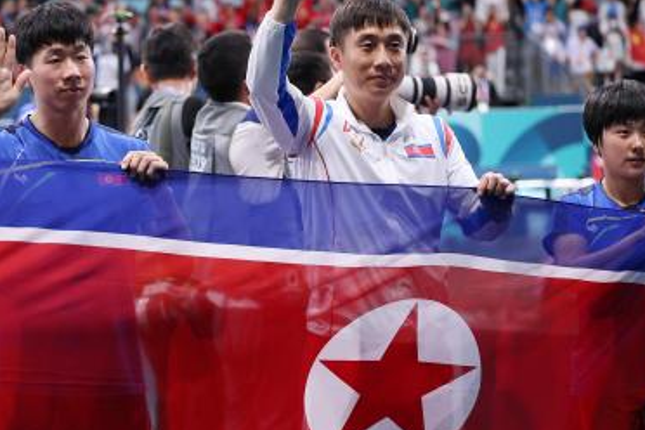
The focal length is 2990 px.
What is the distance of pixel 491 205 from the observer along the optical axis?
8.02 meters

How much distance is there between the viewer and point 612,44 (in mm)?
45508

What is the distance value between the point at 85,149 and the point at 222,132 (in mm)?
3163

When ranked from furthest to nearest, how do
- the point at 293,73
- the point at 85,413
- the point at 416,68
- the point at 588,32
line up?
1. the point at 588,32
2. the point at 416,68
3. the point at 293,73
4. the point at 85,413

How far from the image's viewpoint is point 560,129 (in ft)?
97.2

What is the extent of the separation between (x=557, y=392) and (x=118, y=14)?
9.05m

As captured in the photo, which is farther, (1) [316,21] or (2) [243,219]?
(1) [316,21]

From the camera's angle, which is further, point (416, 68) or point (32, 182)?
point (416, 68)

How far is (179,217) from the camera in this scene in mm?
7755

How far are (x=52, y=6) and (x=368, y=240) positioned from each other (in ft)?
3.41

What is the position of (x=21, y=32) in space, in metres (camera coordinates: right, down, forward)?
(-0.78, -0.48, 7.79)

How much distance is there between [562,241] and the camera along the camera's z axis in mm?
8168

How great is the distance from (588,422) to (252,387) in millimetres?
992

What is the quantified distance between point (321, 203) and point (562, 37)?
38917 mm

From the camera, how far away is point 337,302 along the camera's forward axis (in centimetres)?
789

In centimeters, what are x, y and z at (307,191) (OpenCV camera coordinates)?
(-4, -6, 790)

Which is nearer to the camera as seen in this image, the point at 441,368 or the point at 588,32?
the point at 441,368

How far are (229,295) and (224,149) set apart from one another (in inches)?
123

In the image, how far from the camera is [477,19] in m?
46.6

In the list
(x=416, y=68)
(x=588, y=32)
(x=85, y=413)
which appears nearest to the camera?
(x=85, y=413)

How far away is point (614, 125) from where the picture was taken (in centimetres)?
854

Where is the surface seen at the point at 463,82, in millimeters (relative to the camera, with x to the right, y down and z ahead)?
(533, -500, 11298)

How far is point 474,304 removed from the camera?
8.04 meters
